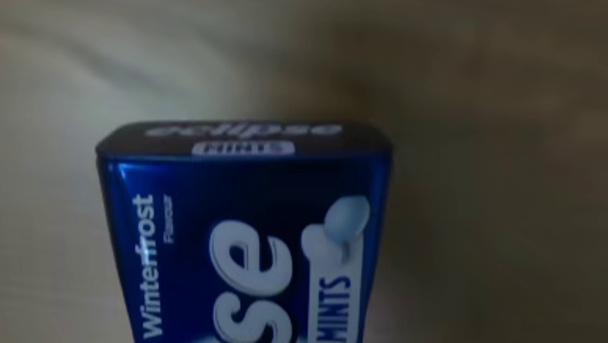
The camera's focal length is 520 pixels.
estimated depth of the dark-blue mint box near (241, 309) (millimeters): 66
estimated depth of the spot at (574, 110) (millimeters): 177
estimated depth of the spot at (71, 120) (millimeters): 170
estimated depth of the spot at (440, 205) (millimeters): 180
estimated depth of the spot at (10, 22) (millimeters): 165
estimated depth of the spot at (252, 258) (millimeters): 65
